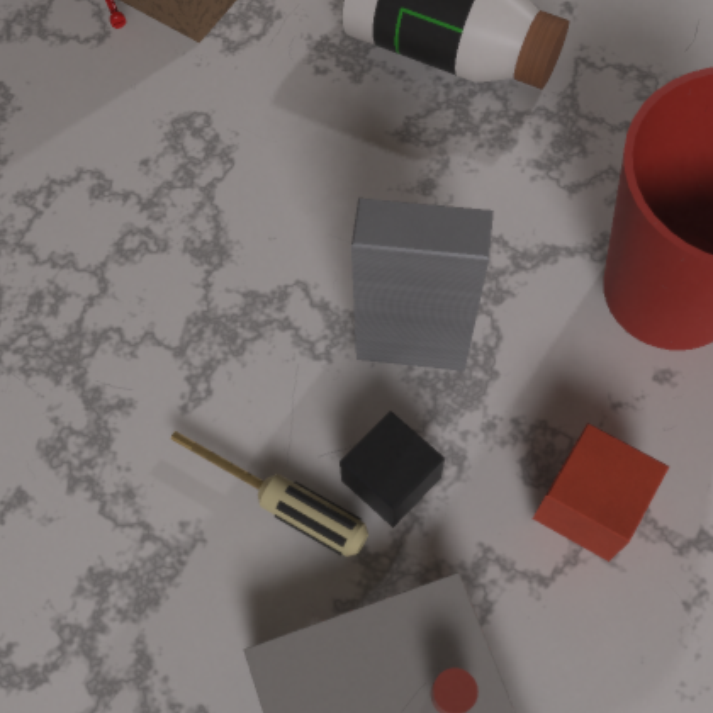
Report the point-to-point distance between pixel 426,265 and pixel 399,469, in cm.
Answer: 7.8
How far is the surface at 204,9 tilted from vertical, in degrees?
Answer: 0
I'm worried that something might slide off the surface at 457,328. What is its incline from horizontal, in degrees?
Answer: 90
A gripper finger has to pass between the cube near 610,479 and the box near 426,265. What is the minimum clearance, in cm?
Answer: 5.4
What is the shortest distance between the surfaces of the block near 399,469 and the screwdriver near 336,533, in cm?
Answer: 0.7
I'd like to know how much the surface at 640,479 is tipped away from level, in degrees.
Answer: 0
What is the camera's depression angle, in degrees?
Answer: 65
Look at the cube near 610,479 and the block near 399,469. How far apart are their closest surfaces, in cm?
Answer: 3.9
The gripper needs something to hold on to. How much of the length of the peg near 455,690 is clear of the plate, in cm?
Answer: 1.7
